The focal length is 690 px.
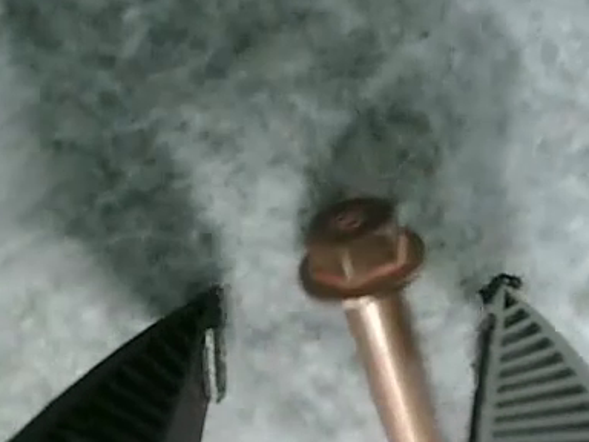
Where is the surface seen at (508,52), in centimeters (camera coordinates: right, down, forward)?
(3.5, -2.7, 11.4)

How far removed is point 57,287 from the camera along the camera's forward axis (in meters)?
0.116

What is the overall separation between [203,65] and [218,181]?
19mm

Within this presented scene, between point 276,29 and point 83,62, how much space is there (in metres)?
0.030

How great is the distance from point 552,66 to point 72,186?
0.266 ft

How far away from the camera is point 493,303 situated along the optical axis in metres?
0.119

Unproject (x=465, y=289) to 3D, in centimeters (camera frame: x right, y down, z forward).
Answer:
(3.1, 1.2, 12.9)

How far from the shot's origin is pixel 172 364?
10.7 cm

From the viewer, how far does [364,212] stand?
0.113 m

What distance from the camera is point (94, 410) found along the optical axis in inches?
3.82

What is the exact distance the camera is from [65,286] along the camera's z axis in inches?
4.56

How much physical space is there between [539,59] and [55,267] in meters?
0.087

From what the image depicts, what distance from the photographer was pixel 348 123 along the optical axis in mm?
114

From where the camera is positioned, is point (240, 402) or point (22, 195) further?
point (240, 402)

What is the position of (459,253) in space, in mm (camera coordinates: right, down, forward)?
(29, 6, 126)

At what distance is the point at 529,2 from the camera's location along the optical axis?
0.112m

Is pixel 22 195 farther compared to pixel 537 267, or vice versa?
pixel 537 267

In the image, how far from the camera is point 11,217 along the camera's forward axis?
0.110m

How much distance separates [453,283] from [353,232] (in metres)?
0.028

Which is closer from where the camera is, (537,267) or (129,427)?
(129,427)
